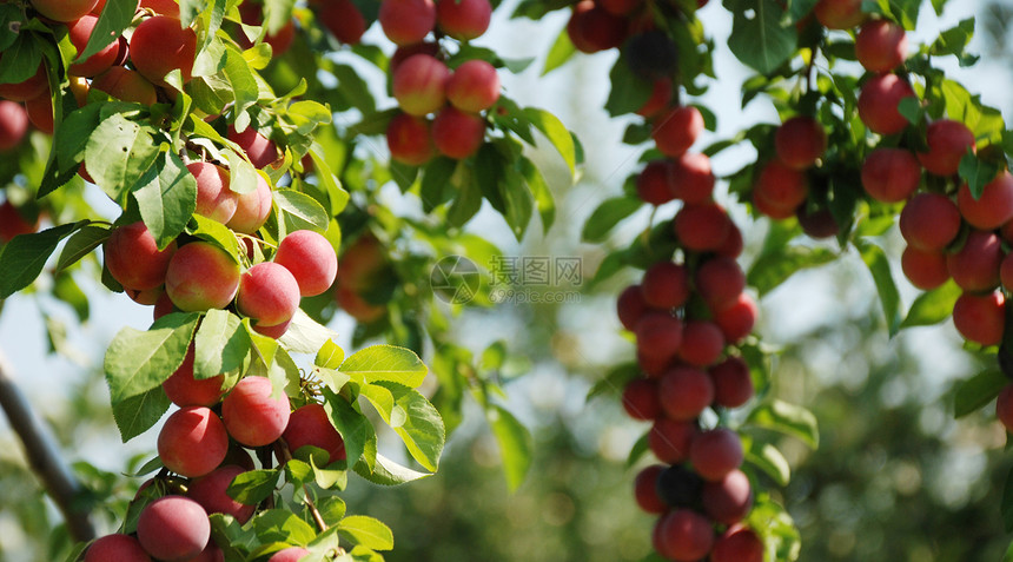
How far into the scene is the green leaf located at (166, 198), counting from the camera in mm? 571
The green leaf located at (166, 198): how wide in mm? 25
